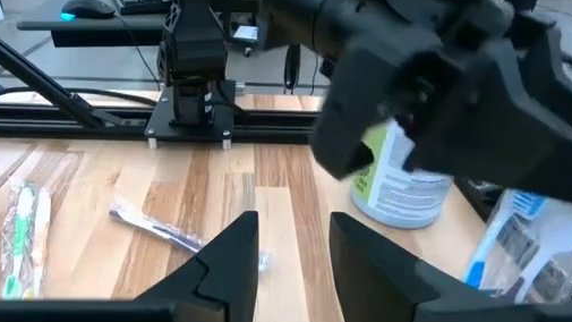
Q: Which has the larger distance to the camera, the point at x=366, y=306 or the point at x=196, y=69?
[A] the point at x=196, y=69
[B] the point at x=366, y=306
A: [A]
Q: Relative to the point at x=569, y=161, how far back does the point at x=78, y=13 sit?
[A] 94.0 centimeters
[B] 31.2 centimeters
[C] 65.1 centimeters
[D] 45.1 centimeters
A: [C]
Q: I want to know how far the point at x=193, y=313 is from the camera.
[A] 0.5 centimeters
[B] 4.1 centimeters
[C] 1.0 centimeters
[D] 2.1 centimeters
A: [B]
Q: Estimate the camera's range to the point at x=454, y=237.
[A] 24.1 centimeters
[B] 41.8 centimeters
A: [B]
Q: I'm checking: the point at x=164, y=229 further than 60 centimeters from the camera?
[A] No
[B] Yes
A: [A]
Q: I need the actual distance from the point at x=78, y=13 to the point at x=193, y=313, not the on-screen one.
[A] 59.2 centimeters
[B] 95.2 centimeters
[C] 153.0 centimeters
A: [B]
